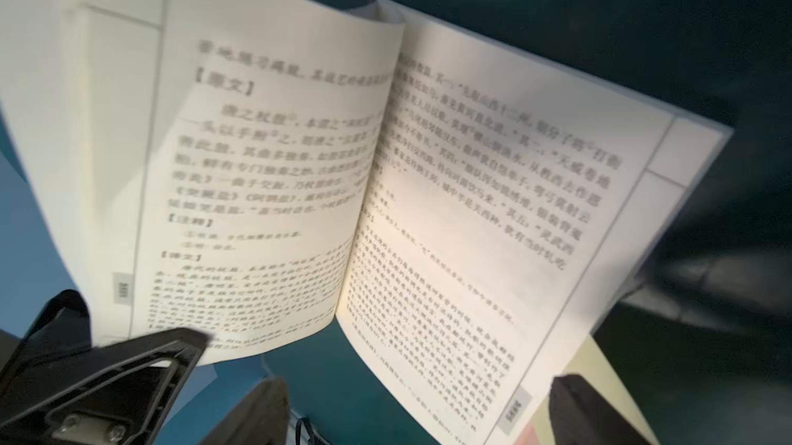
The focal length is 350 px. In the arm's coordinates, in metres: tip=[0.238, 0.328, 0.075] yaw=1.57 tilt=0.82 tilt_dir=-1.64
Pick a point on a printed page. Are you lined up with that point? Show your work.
Printed page: pixel (538, 171)
Spot straight below the gripper: (525, 309)
Error right in the picture ≈ -0.003 m
Error up in the picture ≈ 0.049 m
Picture right, in the arm's axes = (cos(yaw), sin(yaw)) = (cos(1.57), sin(1.57)) = (0.001, 1.000)
Picture up, in the arm's axes = (-sin(yaw), cos(yaw)) = (-1.000, 0.001)
Move = error right × picture right + error up × picture up = -0.003 × (0.001, 1.000) + 0.049 × (-1.000, 0.001) = (-0.049, -0.003) m
Goal = tip + move = (0.238, 0.328) + (-0.049, -0.003) = (0.189, 0.325) m
Distance to move = √((-0.049)² + (-0.003)²) = 0.049 m
Lined up (within 0.02 m)? 0.049 ≥ 0.02, so no
